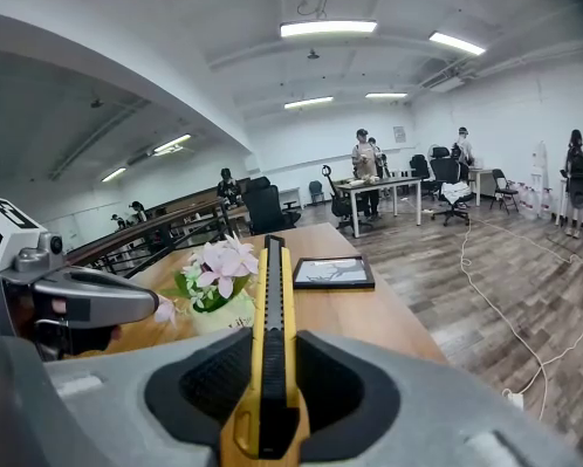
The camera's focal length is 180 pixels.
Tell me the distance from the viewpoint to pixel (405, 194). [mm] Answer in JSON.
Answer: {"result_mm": 4781}
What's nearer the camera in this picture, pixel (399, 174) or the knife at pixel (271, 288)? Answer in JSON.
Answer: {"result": "knife at pixel (271, 288)"}
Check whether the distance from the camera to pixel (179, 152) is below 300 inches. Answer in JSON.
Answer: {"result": true}
